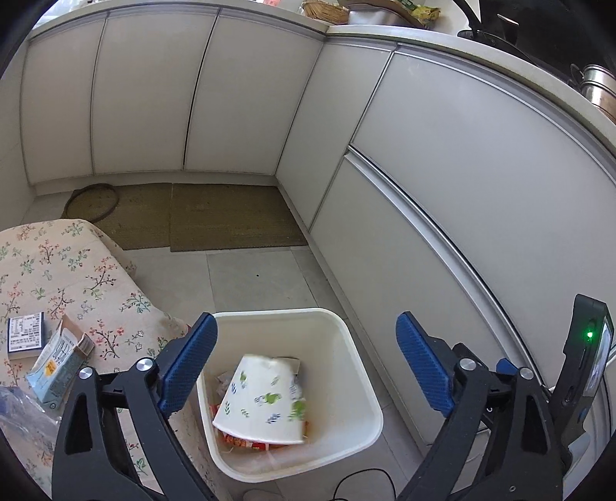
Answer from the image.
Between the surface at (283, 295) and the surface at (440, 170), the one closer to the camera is the surface at (440, 170).
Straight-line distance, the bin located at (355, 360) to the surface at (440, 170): 36.0 cm.
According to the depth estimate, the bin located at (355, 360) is 31.6 cm from the camera.
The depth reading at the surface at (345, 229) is 62.5 cm.
